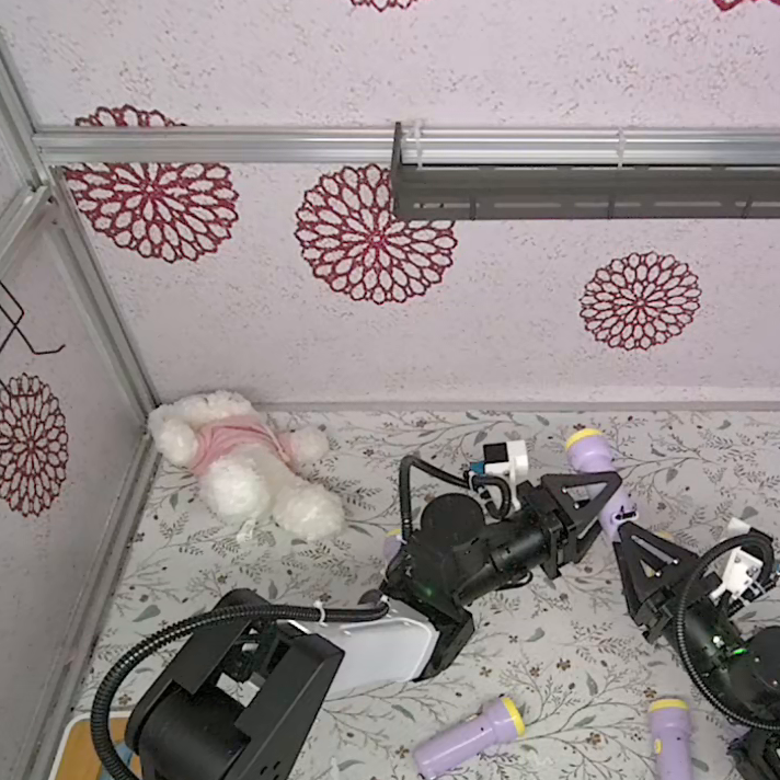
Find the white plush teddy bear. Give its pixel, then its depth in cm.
(248, 469), 93.2 cm
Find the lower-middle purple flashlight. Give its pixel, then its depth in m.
(669, 719), 0.889 m
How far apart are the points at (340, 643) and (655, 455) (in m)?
0.721
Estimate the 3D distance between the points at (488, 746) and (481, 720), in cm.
3.0
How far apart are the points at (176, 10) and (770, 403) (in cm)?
94.0
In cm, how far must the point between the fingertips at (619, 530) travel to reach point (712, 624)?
12.7
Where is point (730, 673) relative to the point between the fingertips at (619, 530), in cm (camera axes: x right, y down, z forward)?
8.0, 11.7, -10.1
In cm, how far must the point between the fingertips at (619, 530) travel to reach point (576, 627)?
24.0
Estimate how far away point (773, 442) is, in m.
1.199
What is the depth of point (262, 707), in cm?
50.8
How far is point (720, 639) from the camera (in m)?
0.735
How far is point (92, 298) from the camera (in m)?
1.080
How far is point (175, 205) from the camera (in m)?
1.016
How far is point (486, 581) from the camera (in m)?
0.769
